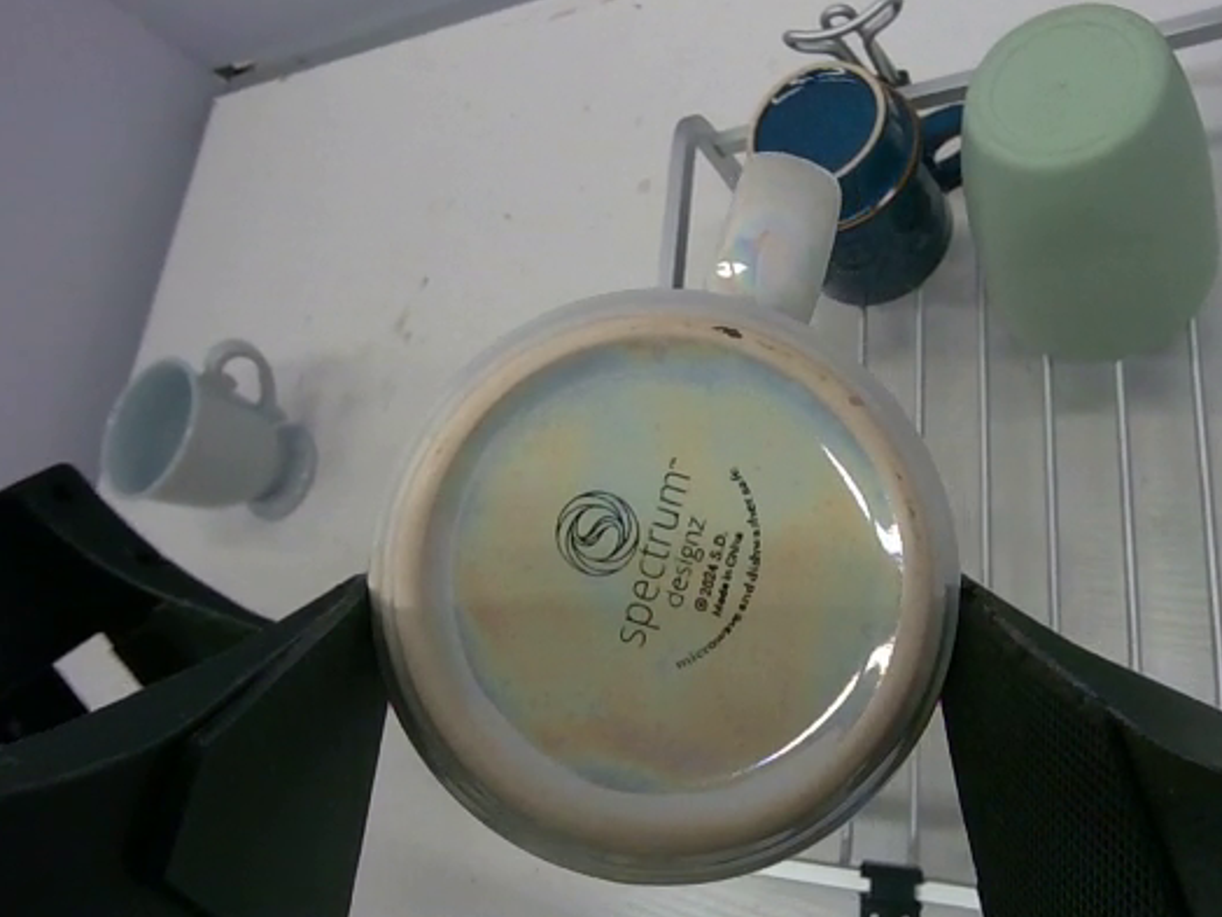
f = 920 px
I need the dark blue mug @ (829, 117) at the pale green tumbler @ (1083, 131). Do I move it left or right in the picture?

right

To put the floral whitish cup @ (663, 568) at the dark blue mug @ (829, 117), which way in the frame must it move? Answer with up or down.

up

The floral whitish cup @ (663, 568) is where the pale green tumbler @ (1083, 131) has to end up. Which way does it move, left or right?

left

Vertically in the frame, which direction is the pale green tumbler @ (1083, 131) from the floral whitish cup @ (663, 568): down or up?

up

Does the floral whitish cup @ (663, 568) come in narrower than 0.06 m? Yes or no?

no

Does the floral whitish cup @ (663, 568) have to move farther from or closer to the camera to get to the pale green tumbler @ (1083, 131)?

farther

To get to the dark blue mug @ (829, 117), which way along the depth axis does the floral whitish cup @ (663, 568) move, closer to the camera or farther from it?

farther

